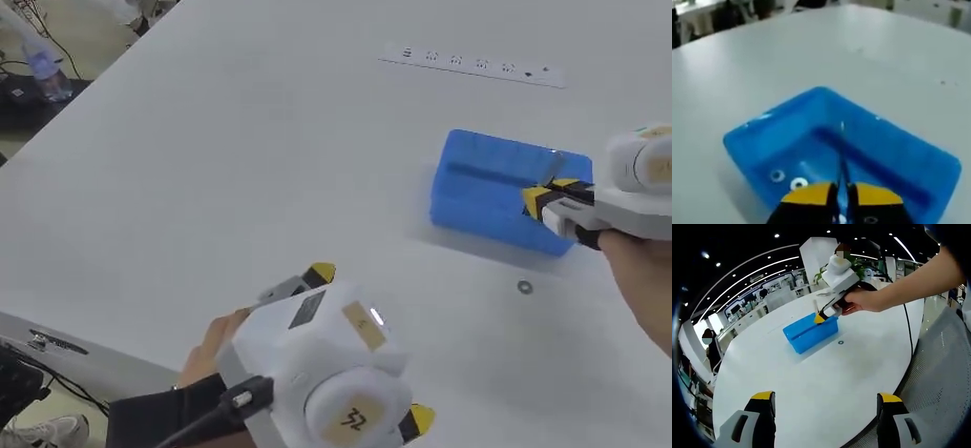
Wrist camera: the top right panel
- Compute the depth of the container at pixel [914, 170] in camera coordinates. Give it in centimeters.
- 16.8 cm, roughly.
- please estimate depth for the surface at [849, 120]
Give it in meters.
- I'd estimate 0.208 m.
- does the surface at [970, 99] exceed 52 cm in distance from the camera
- no
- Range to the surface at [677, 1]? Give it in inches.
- 88.4 in.
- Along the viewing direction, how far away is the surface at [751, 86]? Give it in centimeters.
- Maybe 32.8 cm.
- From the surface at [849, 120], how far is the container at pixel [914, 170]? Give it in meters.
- roughly 0.083 m
